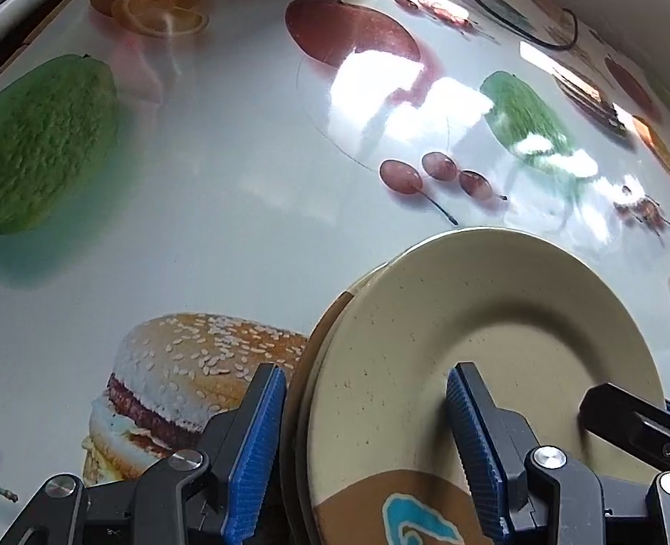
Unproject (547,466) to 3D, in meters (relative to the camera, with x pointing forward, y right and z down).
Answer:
(0.071, 0.040, 0.038)

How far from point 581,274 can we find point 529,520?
0.380ft

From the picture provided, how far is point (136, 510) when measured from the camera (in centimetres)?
6.2

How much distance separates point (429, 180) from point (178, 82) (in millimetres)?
121

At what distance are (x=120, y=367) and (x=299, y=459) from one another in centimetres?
6.1

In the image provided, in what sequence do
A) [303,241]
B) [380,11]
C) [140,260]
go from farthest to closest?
[380,11] > [303,241] > [140,260]

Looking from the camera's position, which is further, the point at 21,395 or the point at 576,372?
the point at 576,372

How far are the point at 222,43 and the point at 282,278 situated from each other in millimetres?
126

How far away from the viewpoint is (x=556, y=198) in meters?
0.22

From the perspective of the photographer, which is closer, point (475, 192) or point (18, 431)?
point (18, 431)

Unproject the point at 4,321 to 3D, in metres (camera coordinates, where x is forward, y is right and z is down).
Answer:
(0.109, -0.105, 0.016)

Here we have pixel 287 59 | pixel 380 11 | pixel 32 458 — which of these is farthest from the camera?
pixel 380 11

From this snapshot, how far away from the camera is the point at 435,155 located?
0.20 m

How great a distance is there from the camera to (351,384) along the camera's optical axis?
0.11 meters

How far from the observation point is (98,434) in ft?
0.35

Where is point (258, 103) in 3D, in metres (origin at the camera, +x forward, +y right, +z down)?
(0.178, -0.034, -0.072)

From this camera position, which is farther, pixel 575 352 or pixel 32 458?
pixel 575 352

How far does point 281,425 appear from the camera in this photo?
11.1 cm

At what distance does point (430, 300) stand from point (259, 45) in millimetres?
154

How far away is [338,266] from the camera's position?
6.18 inches

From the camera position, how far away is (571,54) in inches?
13.78

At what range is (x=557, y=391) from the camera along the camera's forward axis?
138 mm

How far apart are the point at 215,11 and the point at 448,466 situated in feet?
0.76
